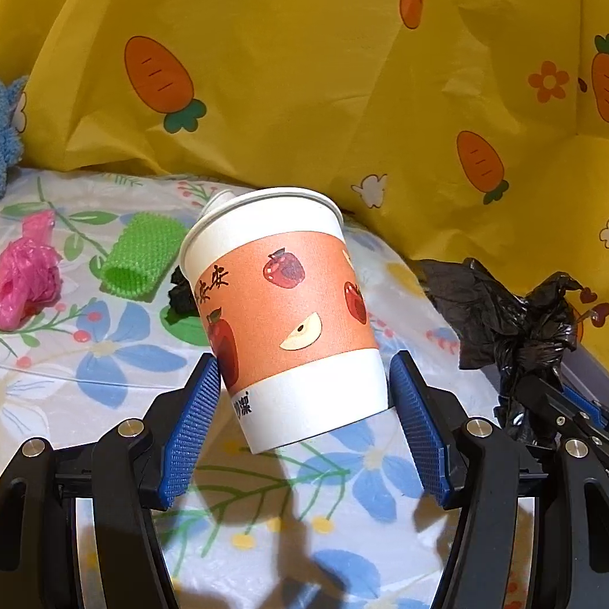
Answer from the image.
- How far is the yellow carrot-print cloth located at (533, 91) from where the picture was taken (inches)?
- 19 in.
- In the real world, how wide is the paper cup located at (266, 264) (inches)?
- 2 in.
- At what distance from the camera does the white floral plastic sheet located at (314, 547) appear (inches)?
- 6 in.
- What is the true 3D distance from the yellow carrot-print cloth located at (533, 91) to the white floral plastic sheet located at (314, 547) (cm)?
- 71 cm.
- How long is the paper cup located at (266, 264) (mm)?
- 76 mm.
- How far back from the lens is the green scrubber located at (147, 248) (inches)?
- 12 in.
